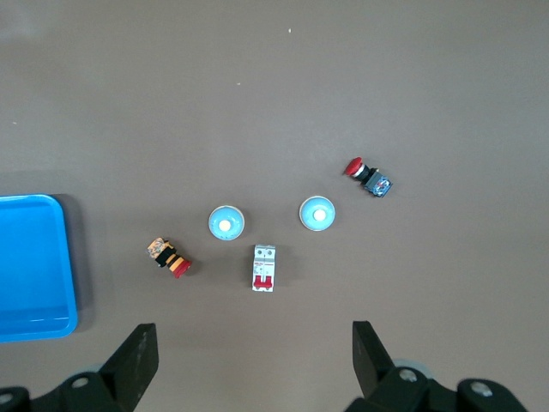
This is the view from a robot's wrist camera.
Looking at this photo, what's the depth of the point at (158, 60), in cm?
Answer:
58 cm.
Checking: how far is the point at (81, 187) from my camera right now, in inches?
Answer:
24 in.
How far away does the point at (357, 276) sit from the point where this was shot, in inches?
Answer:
25 in.
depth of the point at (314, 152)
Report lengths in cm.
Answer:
60 cm.
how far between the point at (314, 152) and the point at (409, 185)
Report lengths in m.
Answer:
0.19 m.
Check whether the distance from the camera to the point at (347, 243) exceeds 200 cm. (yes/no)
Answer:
No.
